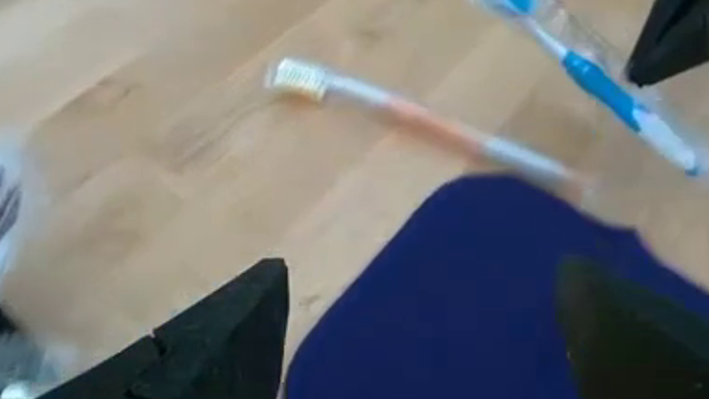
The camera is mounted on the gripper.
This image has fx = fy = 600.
The toothbrush at 297,77 lies ahead of the gripper tips, along the gripper axis, by 0.252 m.
The horizontal offset in the image from the tool tip to the toothbrush at 297,77 is 0.049 m left.
